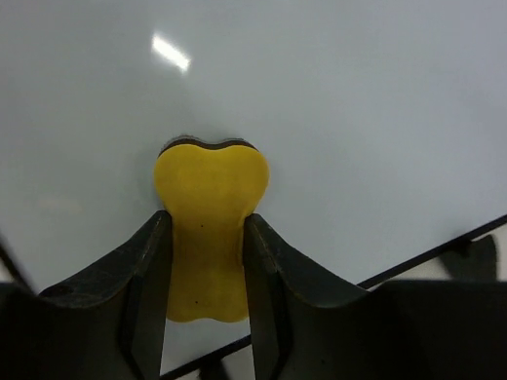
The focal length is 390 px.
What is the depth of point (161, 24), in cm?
14.1
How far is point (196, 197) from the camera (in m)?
0.13
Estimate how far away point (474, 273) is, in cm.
19.2
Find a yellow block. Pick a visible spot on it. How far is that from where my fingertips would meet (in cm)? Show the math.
Where the fingertips would meet: at (201, 215), depth ≈ 14.9 cm
Yellow block: at (212, 187), depth ≈ 13.1 cm
Forward = object depth - fingertip depth = 13.1 - 14.9 = -1.8 cm
Right of the fingertips ≈ 0.4 cm
Down from the fingertips ≈ -1.2 cm
Straight-line distance = sqrt(forward^2 + right^2 + down^2) = sqrt((-1.8)^2 + 0.4^2 + (-1.2)^2) = 2.2 cm
